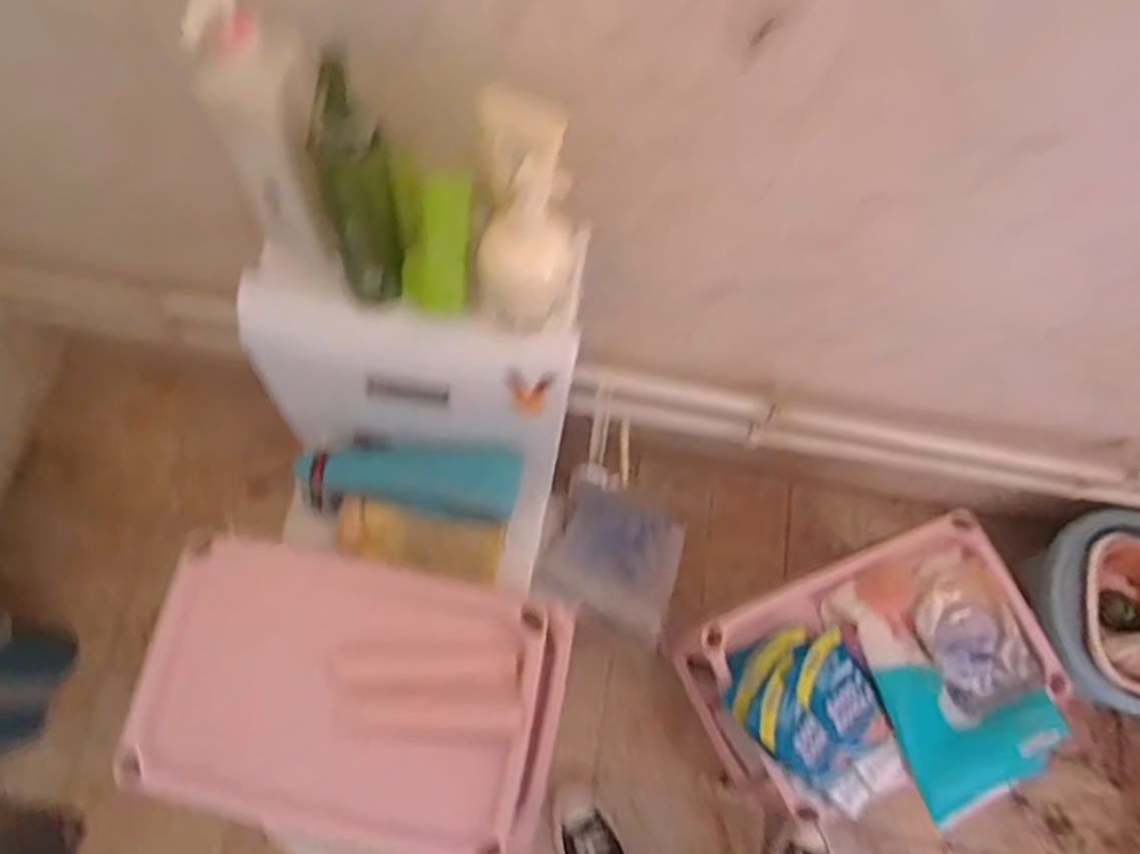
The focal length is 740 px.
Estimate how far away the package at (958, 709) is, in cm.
104.2
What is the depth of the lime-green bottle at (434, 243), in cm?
65.1
